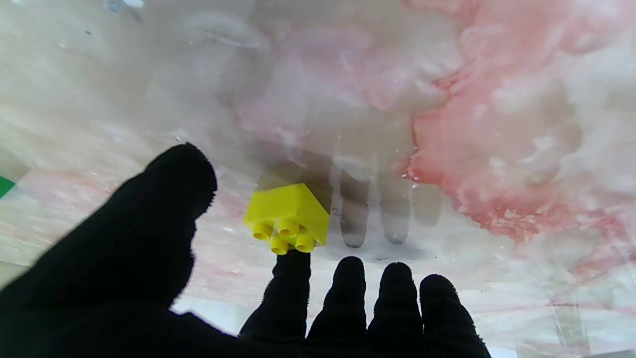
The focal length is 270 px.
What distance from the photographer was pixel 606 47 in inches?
3.03

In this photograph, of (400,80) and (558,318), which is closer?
(400,80)

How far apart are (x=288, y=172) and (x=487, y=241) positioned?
0.127 m

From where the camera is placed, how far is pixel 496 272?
0.195 m

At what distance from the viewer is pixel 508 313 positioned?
10.19 inches

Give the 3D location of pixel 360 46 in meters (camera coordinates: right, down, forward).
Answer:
(0.013, -0.044, 0.088)

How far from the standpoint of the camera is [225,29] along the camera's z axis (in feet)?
0.287

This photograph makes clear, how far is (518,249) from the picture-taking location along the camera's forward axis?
0.167 metres

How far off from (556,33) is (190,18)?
0.111m

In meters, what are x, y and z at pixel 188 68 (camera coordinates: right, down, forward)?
(-0.051, -0.044, 0.103)

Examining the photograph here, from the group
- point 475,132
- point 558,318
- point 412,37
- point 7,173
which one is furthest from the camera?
point 558,318

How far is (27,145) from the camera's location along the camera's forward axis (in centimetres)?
14.9

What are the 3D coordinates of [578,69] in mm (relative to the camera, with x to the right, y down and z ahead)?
(80, -35, 83)

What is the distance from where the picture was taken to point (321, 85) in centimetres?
10.1

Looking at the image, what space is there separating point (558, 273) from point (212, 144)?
0.238 m

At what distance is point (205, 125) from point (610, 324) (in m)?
0.393

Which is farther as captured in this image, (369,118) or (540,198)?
(540,198)

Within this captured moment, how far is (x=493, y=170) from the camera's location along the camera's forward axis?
120mm

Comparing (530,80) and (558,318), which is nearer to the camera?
(530,80)

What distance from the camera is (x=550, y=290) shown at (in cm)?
20.9

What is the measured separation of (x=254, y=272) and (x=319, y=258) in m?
0.083

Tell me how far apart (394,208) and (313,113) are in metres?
0.073

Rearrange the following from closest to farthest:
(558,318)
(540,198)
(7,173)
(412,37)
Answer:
(412,37)
(540,198)
(7,173)
(558,318)
